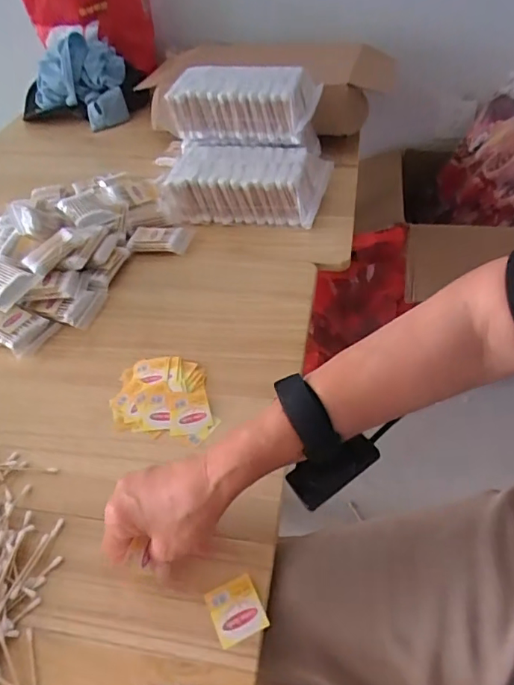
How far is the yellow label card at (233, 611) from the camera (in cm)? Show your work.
Endpoints: (222, 585), (248, 638)
Real size ≈ 4.7 cm
Size in pixels = √((248 - 222)² + (638 - 585)²) = 59 px
Focal length ≈ 500 px
Depth = focal length · real size / size in pixels = 500 · 4.7 / 59 = 39.8 cm
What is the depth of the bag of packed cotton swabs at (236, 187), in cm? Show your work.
Endpoints: (161, 182), (326, 190)
Real size ≈ 25.3 cm
Size in pixels = √((326 - 161)² + (190 - 182)²) = 165 px
Depth = focal length · real size / size in pixels = 500 · 25.3 / 165 = 76.7 cm
